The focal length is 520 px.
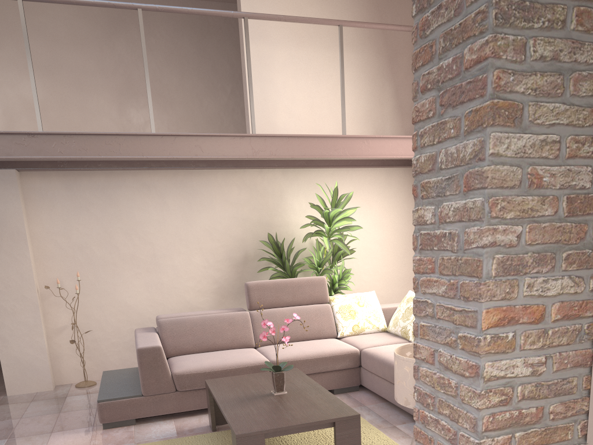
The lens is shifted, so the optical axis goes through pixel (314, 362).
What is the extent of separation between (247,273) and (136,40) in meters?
3.42

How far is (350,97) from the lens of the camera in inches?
225

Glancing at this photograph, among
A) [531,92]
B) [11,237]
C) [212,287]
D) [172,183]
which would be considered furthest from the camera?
[212,287]

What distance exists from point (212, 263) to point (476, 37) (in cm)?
440

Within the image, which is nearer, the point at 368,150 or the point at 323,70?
the point at 368,150

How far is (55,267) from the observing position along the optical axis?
5.04 meters

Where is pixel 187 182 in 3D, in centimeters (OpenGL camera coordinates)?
(-127, 181, -527)

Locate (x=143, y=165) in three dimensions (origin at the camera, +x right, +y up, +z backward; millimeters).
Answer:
(-1658, 1913, -5089)

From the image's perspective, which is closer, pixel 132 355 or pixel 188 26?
pixel 132 355

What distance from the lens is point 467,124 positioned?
144cm

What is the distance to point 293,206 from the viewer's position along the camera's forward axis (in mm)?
5660

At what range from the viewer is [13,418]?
4.28 meters

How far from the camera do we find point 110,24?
6.31m

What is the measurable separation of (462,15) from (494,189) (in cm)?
47

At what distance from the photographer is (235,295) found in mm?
5652

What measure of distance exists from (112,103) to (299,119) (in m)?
2.58

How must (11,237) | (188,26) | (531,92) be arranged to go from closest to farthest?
(531,92), (11,237), (188,26)

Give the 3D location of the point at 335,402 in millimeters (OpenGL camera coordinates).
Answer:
(127, -240, -3133)

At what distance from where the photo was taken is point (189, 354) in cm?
448

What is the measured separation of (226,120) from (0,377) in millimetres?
4246

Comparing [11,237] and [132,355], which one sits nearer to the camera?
[11,237]

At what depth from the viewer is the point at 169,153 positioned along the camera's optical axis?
14.8ft

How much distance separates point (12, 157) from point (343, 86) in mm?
2904
